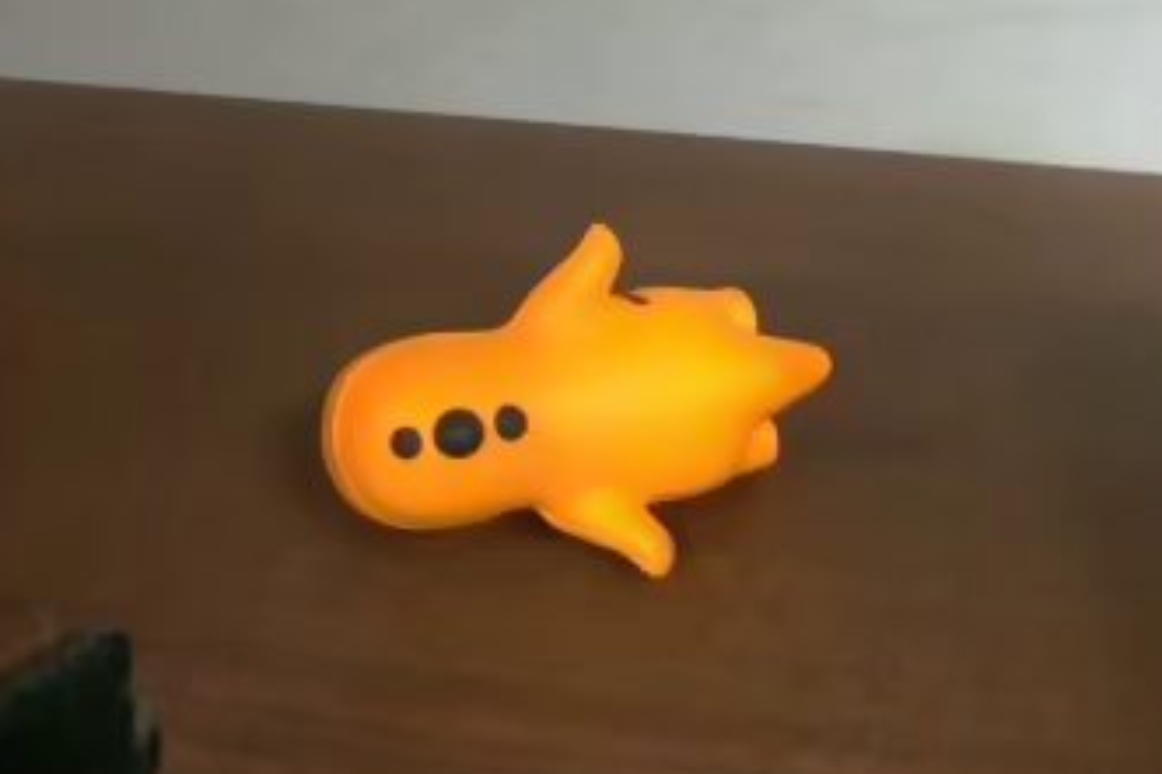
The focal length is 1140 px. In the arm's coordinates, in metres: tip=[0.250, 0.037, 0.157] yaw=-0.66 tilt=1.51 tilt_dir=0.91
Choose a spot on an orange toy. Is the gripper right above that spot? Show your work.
Orange toy: pixel (582, 415)
Spot straight below the gripper: below the picture
Offset right in the picture ≈ -0.029 m
Offset up in the picture ≈ 0.196 m
Picture right, in the arm's axes = (cos(yaw), sin(yaw)) = (cos(-0.66), sin(-0.66)) = (0.790, -0.613)
Picture up, in the arm's axes = (-sin(yaw), cos(yaw)) = (0.613, 0.790)
Move = offset right × picture right + offset up × picture up = -0.029 × (0.790, -0.613) + 0.196 × (0.613, 0.790) = (0.097, 0.173) m
Target = tip + move = (0.250, 0.037) + (0.097, 0.173) = (0.347, 0.210) m
Distance to move = √(0.097² + 0.173²) = 0.198 m
Lined up (within 0.02 m)? 0.198 ≥ 0.02, so no
